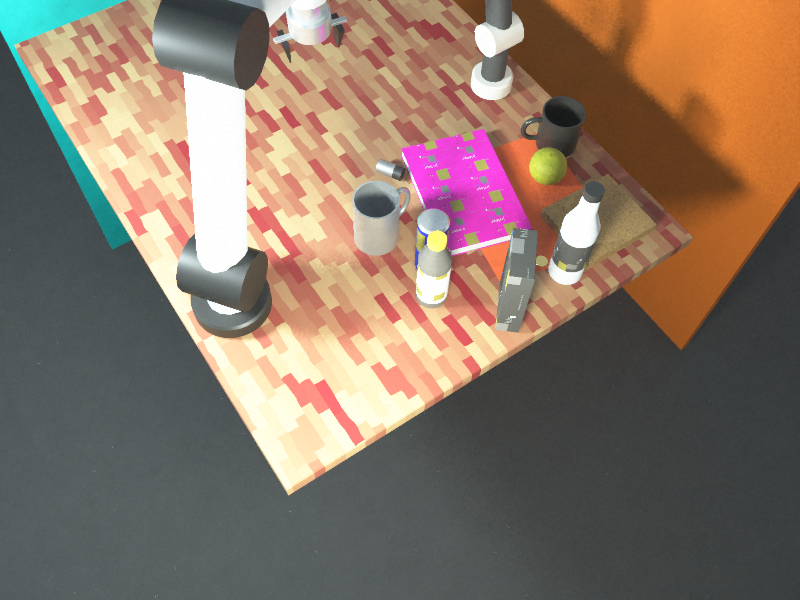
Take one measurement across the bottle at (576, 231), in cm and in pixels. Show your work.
Physical span ≈ 5.7 cm
Edges: (562, 226), (595, 239)
Span in pixels = √((595 − 562)² + (239 − 226)²) = 35 px
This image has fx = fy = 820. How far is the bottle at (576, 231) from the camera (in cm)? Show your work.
Depth = focal length × physical span ÷ span in pixels = 820 × 5.7 ÷ 35 = 133.5 cm
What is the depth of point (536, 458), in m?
2.059
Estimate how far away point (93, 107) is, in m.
1.615
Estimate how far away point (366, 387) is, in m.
1.328
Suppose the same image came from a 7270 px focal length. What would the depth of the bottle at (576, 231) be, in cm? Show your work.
Depth = focal length × physical span ÷ span in pixels = 7270 × 5.7 ÷ 35 = 1184.0 cm
